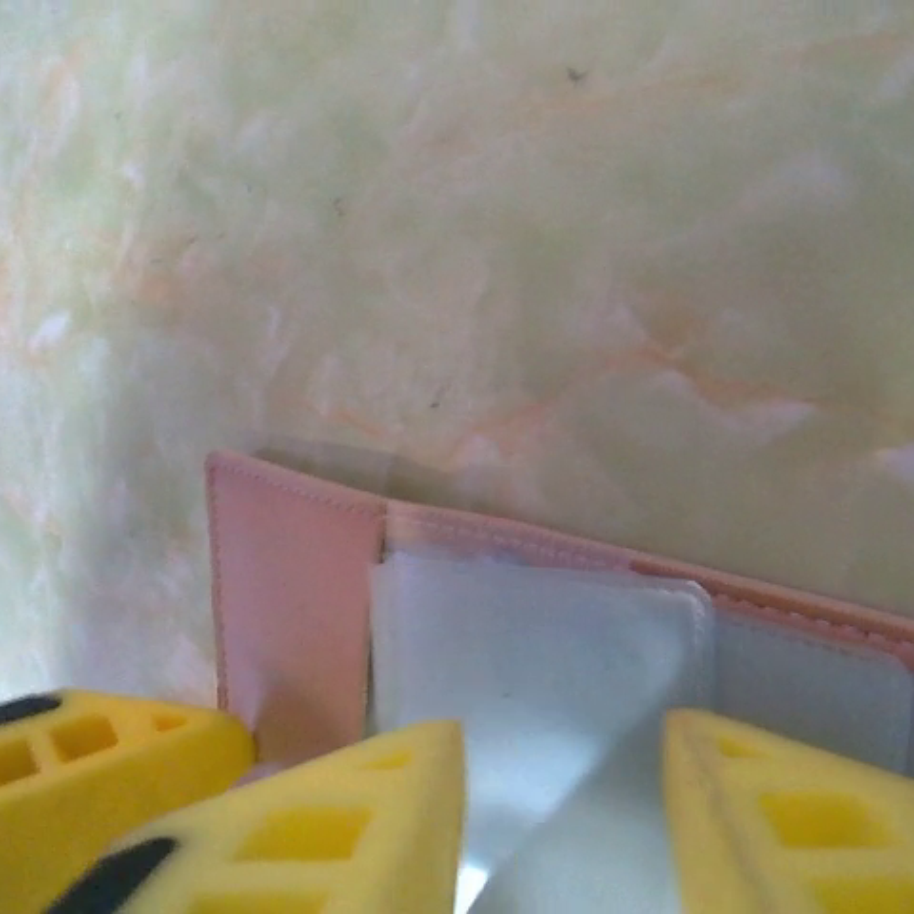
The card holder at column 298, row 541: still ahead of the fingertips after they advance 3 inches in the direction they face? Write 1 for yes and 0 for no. 0
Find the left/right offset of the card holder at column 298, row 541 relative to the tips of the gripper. Left 2.0 inches.
